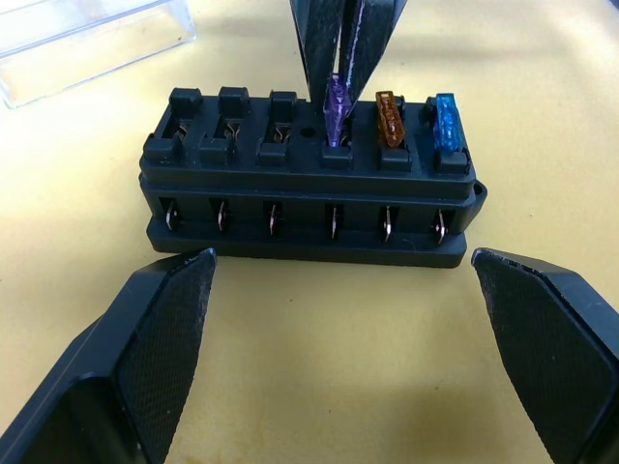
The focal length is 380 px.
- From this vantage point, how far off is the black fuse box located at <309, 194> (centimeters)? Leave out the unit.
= 10.2
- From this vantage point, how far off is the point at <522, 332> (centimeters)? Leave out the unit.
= 7.7
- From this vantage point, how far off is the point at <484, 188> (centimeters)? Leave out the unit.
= 11.8
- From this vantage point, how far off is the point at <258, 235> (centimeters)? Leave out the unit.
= 11.1
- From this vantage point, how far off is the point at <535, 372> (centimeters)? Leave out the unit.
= 7.3
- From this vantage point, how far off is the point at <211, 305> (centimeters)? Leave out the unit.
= 11.1
